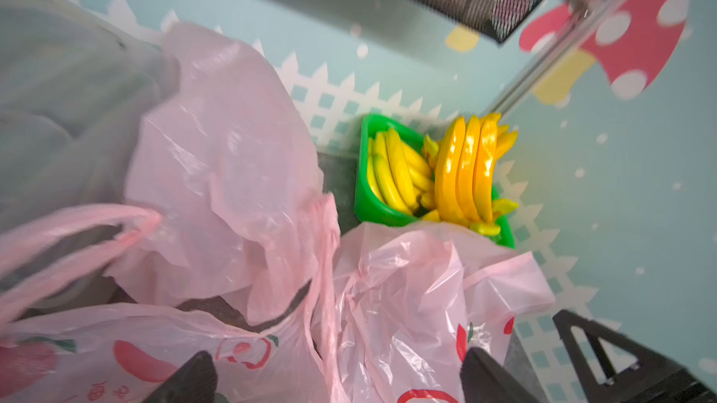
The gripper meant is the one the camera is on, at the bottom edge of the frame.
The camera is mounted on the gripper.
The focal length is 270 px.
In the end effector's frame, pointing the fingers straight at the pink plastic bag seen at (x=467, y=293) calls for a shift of 14.8 centimeters to the right and 11.0 centimeters down.
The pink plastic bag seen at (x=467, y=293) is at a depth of 30.4 centimeters.
